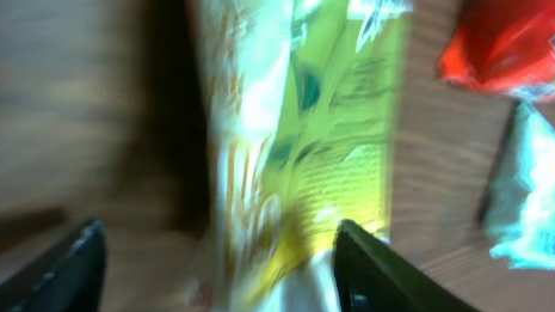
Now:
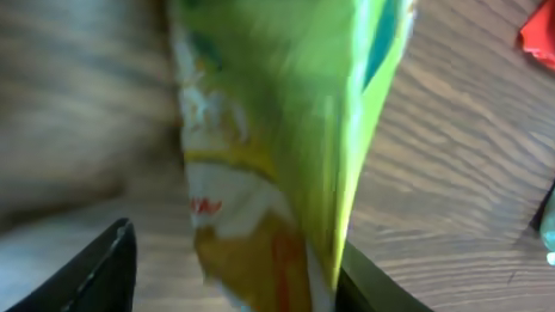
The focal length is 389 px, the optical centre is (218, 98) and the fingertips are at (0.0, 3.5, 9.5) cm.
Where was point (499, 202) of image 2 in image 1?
[445, 211]
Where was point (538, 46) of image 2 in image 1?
[458, 72]
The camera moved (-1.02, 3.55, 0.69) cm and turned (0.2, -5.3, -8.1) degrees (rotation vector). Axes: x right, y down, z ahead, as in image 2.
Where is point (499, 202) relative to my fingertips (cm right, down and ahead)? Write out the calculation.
Same point in image 1: (445, 211)
Lens distortion: small
Without the rotation = (445, 211) rotated by (-0.2, 5.3, 8.1) degrees = (476, 255)
Shift in y = 255 - 202 = 53 px
Pixels from centre = 255 - 98 = 157 px
Depth = (focal length · move down - pixels from centre · move ahead) / shift = (389 · 3.55 - 157 · 0.69) / 53 = (1380.95 - 108.33) / 53 = 1272.62 / 53 = 24.0 cm
Right of the camera ≈ 17.6 cm
Down from the camera ≈ 6.5 cm
From the fingertips = (right, down, depth) - fingertips = (17.6, 6.5, 24.0) - (0.0, 3.5, 9.5) = (17.6, 3.0, 14.5) cm
Is that point where the fingertips would close? no
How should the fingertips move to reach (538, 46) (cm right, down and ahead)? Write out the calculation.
Same point in image 1: (458, 72)
Lens distortion: small
Without the rotation = (458, 72) rotated by (-0.2, 5.3, 8.1) degrees = (512, 111)
Shift in y = 111 - 46 = 65 px
Pixels from centre = 111 - 98 = 13 px
Depth = (focal length · move down - pixels from centre · move ahead) / shift = (389 · 3.55 - 13 · 0.69) / 65 = (1380.95 - 8.97) / 65 = 1371.98 / 65 = 21.1 cm
Right of the camera ≈ 17.6 cm
Down from the camera ≈ -2.9 cm
From the fingertips = (right, down, depth) - fingertips = (17.6, -2.9, 21.1) - (0.0, 3.5, 9.5) = (17.6, -6.4, 11.6) cm
Is that point where the fingertips would close? no
